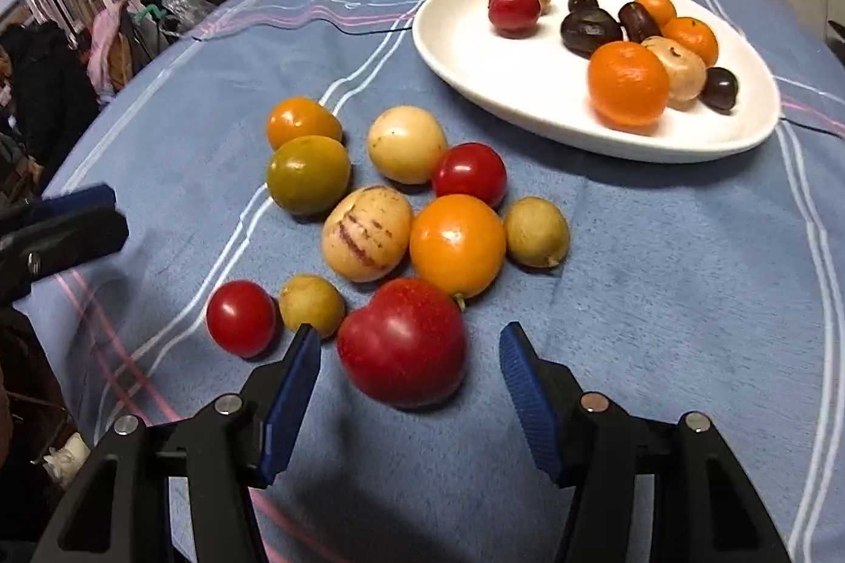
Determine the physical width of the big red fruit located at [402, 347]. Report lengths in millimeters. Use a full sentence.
The big red fruit located at [402, 347] is approximately 39 millimeters in width.
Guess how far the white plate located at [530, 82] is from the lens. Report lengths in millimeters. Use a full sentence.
Along the camera's viewing axis, the white plate located at [530, 82] is 204 millimeters out.
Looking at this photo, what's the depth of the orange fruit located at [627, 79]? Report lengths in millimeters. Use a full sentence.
Relative to the camera, the orange fruit located at [627, 79] sits at a depth of 147 millimeters.
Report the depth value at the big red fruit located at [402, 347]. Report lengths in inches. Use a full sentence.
The big red fruit located at [402, 347] has a depth from the camera of 4.1 inches.
